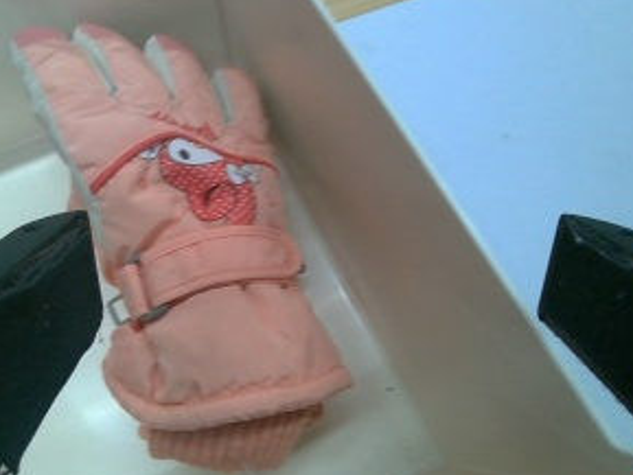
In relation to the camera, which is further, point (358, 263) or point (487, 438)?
point (358, 263)

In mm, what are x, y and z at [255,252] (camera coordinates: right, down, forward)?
(-24, 6, 182)

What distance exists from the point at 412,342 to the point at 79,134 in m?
0.168

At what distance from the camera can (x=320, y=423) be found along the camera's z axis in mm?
238

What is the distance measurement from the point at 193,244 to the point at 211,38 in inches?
6.47

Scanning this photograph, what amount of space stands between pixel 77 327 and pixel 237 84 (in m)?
0.187

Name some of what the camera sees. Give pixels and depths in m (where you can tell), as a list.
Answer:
- white box (439, 268)
- salmon-pink padded winter glove (200, 252): 0.173 m

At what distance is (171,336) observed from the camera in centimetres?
16.4

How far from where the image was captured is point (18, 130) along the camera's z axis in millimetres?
272

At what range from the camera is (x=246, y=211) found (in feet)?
0.622

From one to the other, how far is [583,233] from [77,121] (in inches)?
7.26

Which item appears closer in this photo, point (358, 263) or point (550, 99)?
point (358, 263)

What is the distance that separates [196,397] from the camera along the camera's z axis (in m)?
0.160

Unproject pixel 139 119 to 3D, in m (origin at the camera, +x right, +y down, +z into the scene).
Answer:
(-0.072, -0.048, 0.190)

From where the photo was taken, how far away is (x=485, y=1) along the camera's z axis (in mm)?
359

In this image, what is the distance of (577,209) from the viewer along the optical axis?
0.297 meters

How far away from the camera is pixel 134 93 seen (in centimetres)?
20.2

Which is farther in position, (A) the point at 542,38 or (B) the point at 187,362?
(A) the point at 542,38
